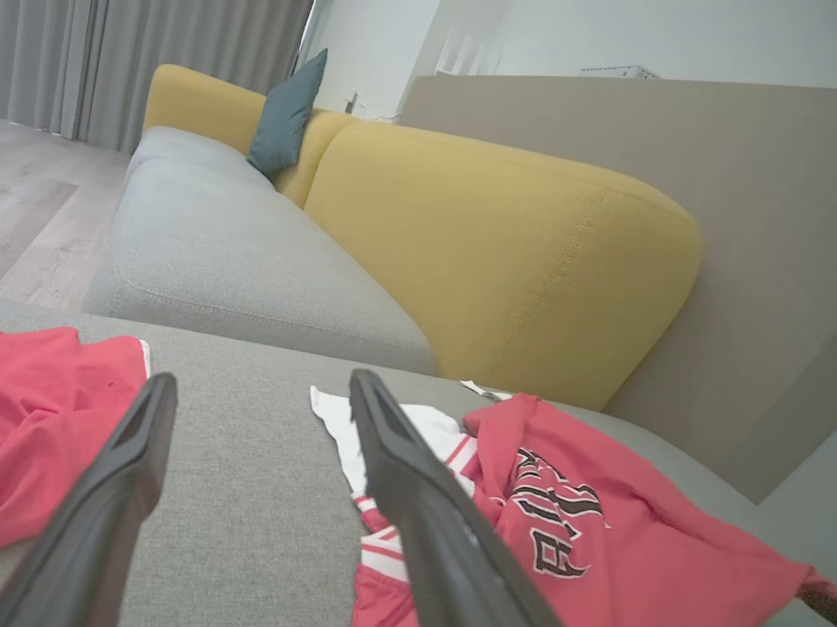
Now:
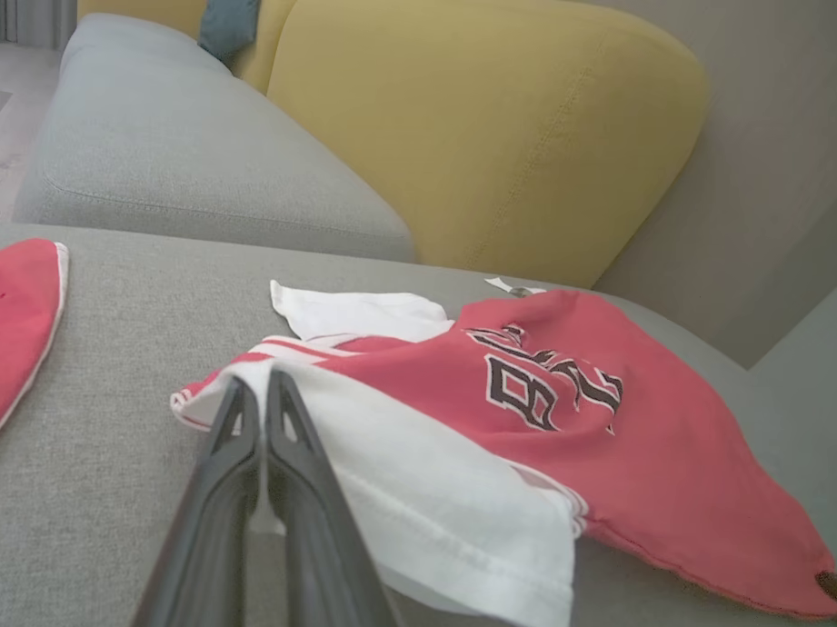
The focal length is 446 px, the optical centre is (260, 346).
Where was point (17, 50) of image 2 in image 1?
[86, 148]
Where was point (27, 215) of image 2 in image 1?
[100, 306]
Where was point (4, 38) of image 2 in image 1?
[75, 137]
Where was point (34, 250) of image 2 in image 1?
[125, 346]
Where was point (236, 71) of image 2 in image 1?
[278, 185]
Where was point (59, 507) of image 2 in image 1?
[151, 558]
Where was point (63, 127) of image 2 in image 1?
[135, 232]
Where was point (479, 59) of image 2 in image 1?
[495, 204]
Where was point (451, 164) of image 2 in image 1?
[468, 288]
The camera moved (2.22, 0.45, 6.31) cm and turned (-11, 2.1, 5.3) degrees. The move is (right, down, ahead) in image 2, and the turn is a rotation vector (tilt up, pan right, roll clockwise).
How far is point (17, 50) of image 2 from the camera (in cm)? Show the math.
Same point in image 1: (86, 148)
Lens distortion: too large to triangulate
Estimated depth ≈ 260.1 cm
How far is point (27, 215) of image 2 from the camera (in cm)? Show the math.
Same point in image 1: (100, 306)
Lens distortion: small
Without the rotation = (100, 306) rotated by (11, -2.1, -5.3) degrees = (68, 233)
Disparity in x = 68 - 27 = 41 px
Pixels from centre = 68 - 260 = -192 px
Depth = (focal length · move right - pixels from centre · move ahead) / disparity = (446 · 2.22 - (-192) · 6.31) / 41 = (990.12 - (-1211.52)) / 41 = 2201.64 / 41 = 53.7 cm
